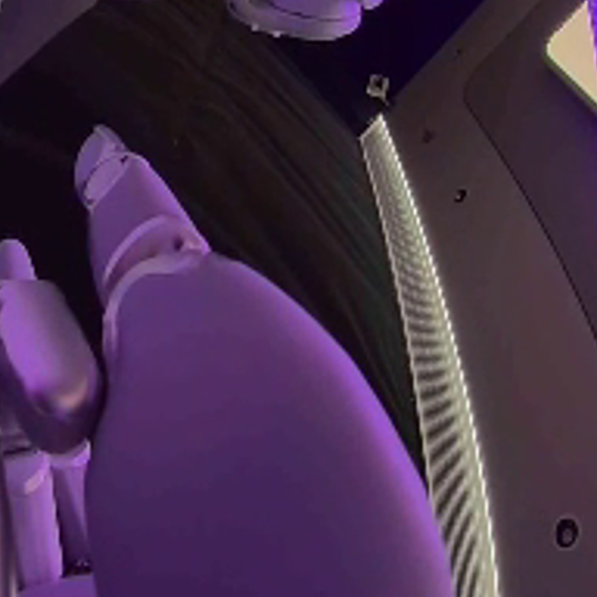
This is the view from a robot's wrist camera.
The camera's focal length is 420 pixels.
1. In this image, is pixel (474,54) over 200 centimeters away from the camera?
yes
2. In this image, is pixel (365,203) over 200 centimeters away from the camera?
yes
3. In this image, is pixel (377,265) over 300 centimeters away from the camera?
no
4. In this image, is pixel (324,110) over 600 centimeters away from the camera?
no
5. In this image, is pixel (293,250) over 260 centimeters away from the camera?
no
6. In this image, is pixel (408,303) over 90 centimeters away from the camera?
yes
